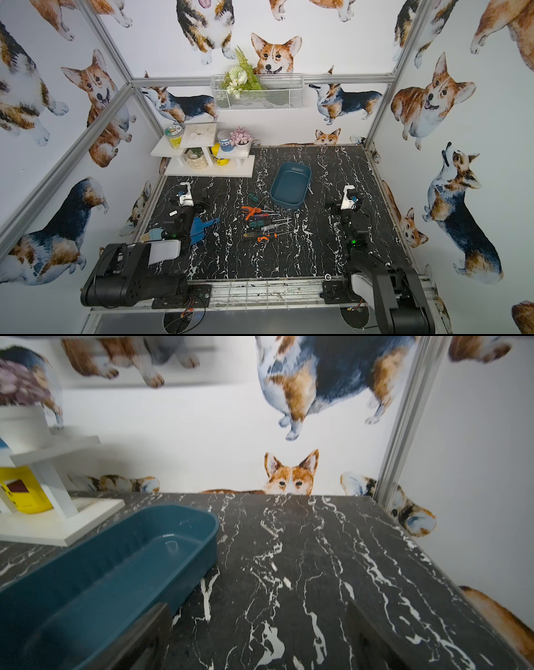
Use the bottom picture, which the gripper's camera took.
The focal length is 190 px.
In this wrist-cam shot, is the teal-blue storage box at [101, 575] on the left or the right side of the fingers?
That's left.

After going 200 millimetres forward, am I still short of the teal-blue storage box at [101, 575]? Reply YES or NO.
NO

